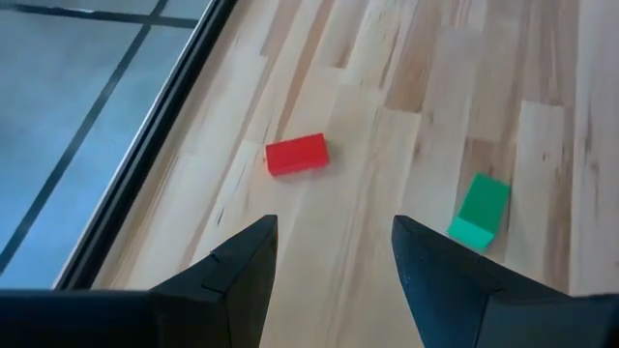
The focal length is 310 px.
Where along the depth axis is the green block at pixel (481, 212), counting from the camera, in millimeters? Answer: Close to 252 millimeters.
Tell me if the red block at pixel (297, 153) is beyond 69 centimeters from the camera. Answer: no
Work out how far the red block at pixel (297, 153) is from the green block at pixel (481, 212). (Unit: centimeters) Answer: Best guess: 17.0 centimeters.
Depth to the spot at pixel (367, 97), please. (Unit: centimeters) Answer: Maybe 33.7 centimeters.
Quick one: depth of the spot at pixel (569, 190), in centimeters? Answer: About 26.2 centimeters from the camera.
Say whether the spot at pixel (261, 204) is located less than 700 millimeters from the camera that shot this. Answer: yes
